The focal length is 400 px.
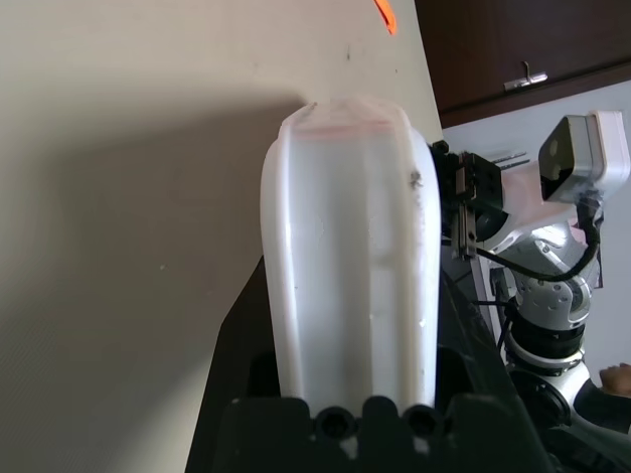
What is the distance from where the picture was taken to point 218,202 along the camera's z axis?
0.137 m

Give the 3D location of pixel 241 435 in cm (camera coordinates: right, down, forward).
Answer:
(-1.2, 3.1, 6.2)

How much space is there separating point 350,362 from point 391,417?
0.012m

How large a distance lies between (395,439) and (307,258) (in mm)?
32

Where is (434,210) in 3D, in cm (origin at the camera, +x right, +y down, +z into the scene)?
(2.1, -0.4, 6.9)

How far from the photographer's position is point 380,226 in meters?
0.069

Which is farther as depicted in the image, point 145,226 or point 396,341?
point 145,226

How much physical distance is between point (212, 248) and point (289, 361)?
0.223ft

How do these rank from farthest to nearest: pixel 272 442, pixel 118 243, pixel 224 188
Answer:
pixel 224 188, pixel 118 243, pixel 272 442

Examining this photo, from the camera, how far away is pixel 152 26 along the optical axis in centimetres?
11.5

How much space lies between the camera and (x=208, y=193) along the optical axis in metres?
0.132

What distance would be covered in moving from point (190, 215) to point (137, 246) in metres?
0.023

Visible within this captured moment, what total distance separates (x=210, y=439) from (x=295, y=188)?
45 millimetres

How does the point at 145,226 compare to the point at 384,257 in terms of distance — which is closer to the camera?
the point at 384,257

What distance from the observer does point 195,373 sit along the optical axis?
0.118 metres

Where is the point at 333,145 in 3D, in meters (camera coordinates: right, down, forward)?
(0.003, -0.016, 0.071)

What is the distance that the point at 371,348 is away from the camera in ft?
0.238

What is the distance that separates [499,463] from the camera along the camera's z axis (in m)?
0.058

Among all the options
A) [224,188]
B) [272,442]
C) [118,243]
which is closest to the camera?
[272,442]

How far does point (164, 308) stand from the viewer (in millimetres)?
111

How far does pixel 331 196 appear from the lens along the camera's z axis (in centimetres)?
7.0

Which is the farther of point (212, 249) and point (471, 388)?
point (212, 249)

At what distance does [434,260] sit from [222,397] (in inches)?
1.78
